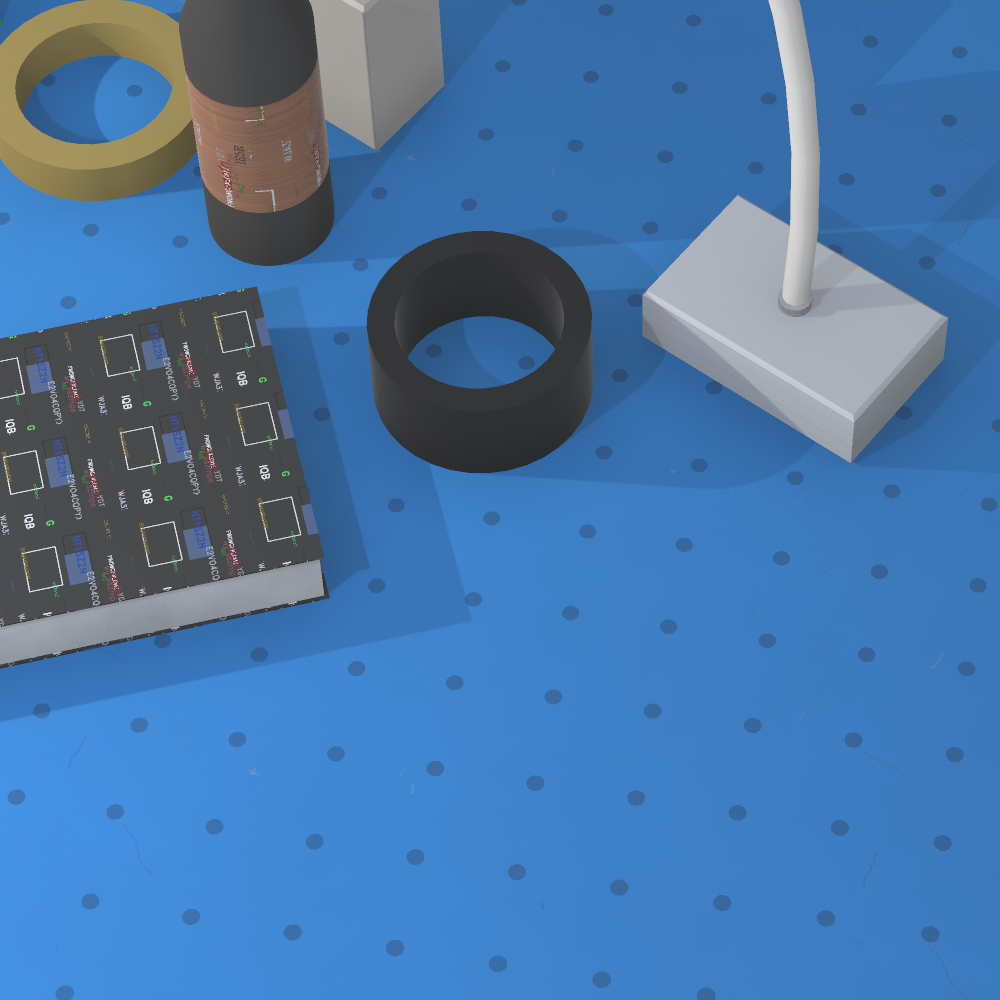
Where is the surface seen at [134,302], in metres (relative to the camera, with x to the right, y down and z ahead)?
(-0.171, -0.092, 1.748)

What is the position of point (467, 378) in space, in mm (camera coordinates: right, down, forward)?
(-15, -56, 1717)

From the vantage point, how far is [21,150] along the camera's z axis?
69.70 inches

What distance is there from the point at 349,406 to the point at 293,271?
3.28 inches

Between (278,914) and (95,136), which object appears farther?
(95,136)

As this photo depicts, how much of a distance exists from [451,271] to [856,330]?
18.6 cm

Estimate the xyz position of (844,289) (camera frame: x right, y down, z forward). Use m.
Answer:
(0.156, -0.095, 1.695)

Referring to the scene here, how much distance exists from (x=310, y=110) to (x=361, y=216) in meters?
0.10

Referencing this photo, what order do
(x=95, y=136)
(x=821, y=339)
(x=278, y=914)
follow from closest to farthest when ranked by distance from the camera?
(x=278, y=914) < (x=821, y=339) < (x=95, y=136)

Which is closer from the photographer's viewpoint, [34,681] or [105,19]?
[34,681]

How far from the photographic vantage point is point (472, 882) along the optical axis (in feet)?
5.15

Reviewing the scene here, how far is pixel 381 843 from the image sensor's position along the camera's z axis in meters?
1.58

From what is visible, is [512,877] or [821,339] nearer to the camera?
[512,877]

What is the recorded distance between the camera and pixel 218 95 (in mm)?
1660

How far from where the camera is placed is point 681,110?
180.3 centimetres

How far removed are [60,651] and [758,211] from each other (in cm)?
37.8

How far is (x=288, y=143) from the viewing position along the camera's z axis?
1690mm

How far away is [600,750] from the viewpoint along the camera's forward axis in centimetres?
160.5

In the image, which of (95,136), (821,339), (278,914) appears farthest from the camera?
(95,136)

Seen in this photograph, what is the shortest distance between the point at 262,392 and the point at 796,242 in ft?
0.81

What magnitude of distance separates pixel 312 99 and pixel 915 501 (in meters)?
0.33

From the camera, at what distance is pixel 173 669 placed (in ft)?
5.36

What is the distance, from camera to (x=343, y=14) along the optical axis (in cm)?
172.3
